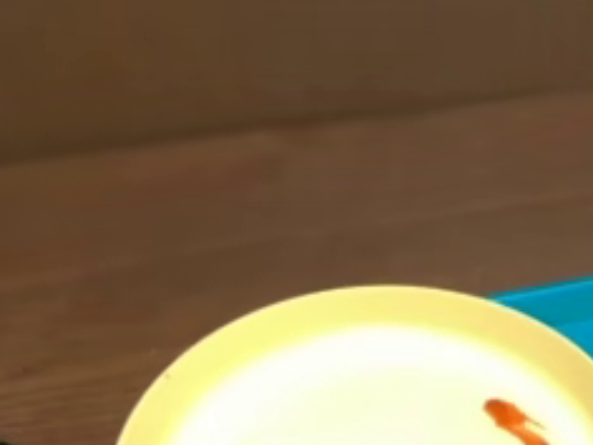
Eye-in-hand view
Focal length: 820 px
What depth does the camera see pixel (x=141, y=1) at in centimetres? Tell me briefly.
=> Roughly 57.5 cm from the viewpoint.
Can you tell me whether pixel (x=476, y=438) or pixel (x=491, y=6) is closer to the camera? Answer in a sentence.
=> Pixel (x=476, y=438) sits closer.
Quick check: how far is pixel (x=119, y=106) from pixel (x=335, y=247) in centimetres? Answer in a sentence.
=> My estimate is 23.7 cm.
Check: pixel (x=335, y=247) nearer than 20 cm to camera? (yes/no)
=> No.
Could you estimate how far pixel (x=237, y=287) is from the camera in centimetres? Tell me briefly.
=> About 44.6 cm from the camera.
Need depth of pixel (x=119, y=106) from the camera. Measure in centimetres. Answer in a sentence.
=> It's 61.9 cm away.
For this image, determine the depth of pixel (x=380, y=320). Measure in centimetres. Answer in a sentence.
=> The camera is 36.1 cm from pixel (x=380, y=320).
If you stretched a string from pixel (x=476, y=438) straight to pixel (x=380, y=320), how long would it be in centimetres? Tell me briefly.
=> ~7.2 cm
